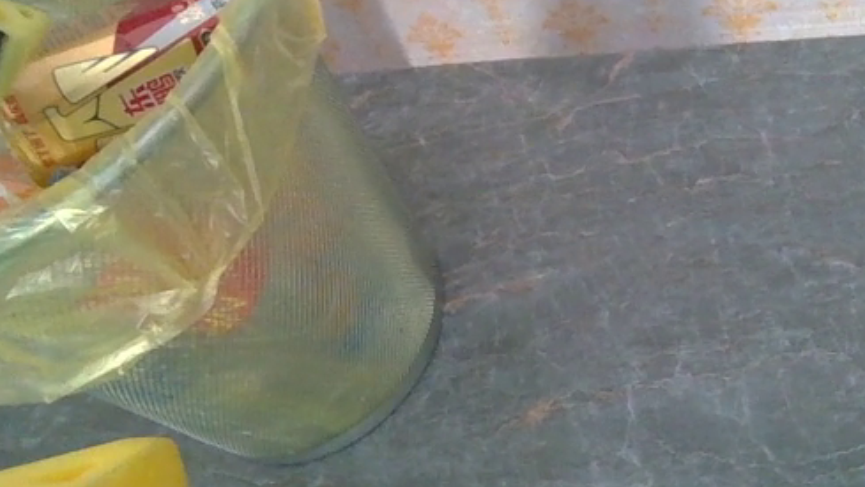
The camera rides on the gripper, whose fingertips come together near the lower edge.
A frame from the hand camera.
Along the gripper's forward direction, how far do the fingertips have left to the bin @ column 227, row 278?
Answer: ~20.7 centimeters
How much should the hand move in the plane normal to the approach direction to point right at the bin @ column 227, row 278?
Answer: 14.0 centimeters to the left, then 9.6 centimeters down
